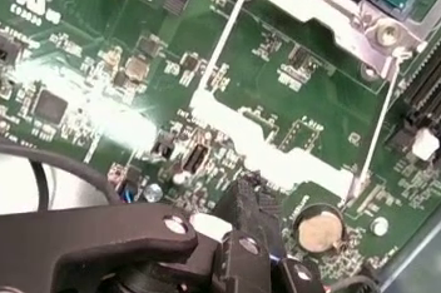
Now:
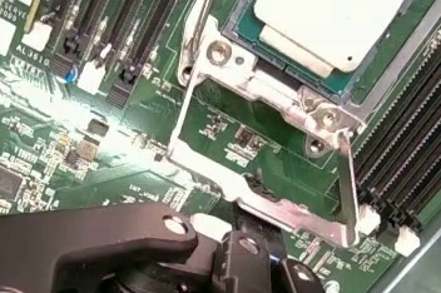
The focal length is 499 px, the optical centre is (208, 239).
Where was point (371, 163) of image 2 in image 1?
[430, 84]
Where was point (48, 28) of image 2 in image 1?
out of view
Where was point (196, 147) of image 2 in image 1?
[247, 69]
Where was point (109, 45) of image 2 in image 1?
out of view
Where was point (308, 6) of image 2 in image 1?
out of view
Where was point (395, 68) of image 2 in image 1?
out of view
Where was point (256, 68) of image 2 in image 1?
out of view
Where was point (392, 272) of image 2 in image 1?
out of view
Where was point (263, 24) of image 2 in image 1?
out of view
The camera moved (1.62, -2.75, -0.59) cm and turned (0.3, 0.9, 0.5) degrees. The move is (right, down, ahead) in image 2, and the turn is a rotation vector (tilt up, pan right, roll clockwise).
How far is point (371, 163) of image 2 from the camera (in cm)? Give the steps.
Match in image 1: (430, 84)
Lens distortion: small
Without the rotation = (430, 84) rotated by (-0.3, -0.9, -0.5) degrees = (419, 86)
Disparity in y = 86 - 163 = -77 px
Pixels from centre = 86 - 239 = -153 px
Depth = (focal length · move down - pixels from centre · move ahead) / disparity = (499 · (-2.75) - (-153) · (-0.59)) / (-77) = (-1372.25 - 90.27) / (-77) = -1462.52 / (-77) = 19.0 cm
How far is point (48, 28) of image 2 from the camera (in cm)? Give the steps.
Match in image 1: out of view, so can't triangulate
Depth ≈ 15.5 cm
